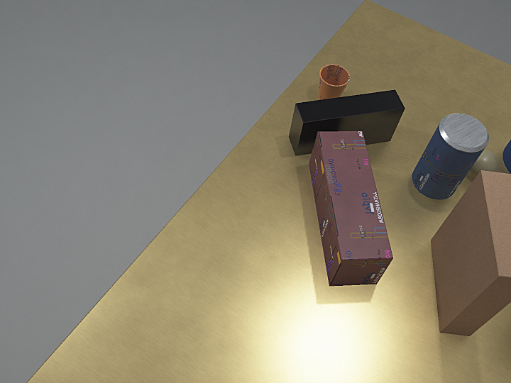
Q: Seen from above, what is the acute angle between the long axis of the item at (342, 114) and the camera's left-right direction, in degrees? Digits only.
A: 14
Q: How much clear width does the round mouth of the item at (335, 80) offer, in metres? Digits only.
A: 0.044
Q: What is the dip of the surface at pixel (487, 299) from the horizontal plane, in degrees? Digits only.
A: 90
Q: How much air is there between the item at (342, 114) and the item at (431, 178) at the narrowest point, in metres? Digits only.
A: 0.060
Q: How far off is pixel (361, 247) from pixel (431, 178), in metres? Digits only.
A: 0.181
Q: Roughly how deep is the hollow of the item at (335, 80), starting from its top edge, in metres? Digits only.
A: 0.047
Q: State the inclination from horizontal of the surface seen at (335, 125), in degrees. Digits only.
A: 90
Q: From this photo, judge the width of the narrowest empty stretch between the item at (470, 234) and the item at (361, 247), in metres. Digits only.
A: 0.078
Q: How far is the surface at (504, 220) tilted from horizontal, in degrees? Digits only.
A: 0
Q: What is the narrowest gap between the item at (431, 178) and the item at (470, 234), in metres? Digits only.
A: 0.067
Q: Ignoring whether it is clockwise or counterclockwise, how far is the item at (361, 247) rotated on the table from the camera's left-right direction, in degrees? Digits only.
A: 85
